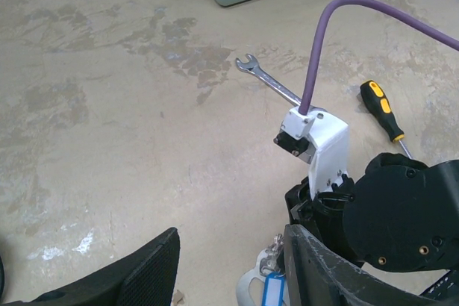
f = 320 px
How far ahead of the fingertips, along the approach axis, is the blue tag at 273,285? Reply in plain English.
Measured along the approach axis, the fingertips are short of the blue tag at 273,285 by 6.9 centimetres.
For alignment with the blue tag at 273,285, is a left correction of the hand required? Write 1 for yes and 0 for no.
0
